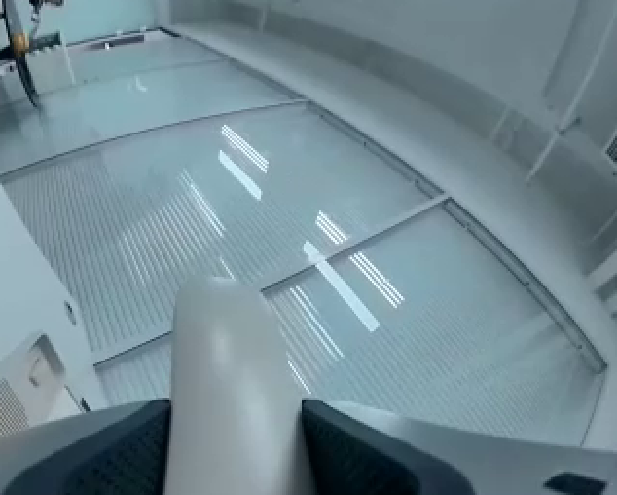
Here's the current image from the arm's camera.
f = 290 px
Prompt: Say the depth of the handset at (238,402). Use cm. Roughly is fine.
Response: About 9 cm.

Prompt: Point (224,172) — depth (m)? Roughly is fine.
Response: About 1.21 m.

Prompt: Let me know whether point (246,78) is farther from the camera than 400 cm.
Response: Nope.

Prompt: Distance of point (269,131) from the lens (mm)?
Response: About 1546 mm.

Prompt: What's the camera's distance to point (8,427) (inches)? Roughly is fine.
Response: About 4 in.

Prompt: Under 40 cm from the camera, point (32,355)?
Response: Yep.

